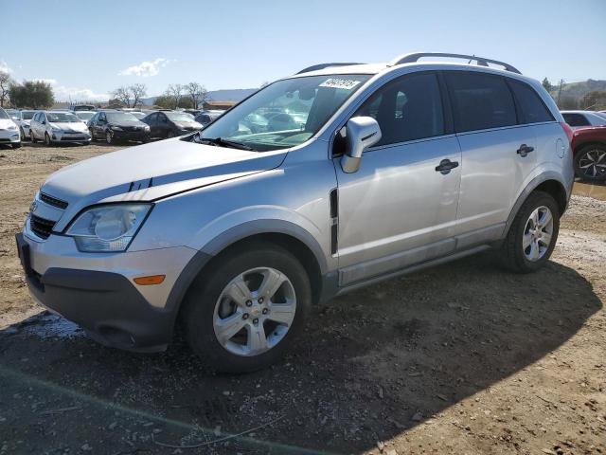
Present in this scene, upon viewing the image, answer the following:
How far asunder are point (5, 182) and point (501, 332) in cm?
930

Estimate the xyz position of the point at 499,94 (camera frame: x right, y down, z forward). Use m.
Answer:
(1.69, -1.14, 4.16)

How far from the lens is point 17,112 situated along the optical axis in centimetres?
2428

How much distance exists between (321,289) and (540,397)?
1.37 meters

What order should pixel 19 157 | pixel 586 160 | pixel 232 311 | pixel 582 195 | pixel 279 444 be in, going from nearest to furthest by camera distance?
pixel 279 444, pixel 232 311, pixel 582 195, pixel 586 160, pixel 19 157

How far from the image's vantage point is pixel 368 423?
2.45 m

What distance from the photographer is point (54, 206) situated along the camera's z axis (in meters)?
2.75

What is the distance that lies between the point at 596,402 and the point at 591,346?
0.72 m

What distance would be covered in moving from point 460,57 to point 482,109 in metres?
0.50

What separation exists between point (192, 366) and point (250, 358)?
15.5 inches

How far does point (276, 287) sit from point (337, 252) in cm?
48

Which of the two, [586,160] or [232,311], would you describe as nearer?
[232,311]

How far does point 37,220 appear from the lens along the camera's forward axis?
2848 millimetres

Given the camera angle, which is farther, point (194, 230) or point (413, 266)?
point (413, 266)

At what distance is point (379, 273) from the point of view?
3318 mm

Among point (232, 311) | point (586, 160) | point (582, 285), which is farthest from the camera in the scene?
point (586, 160)

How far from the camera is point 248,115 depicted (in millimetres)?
3760

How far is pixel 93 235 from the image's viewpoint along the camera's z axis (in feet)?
8.06

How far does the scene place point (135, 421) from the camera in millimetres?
2424

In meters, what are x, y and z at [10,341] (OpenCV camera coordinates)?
(-1.92, 0.75, 3.18)

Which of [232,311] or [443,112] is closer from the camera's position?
[232,311]

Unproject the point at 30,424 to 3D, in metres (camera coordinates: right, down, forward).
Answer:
(-1.34, 0.97, 2.38)

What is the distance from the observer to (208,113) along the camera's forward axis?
1022 inches
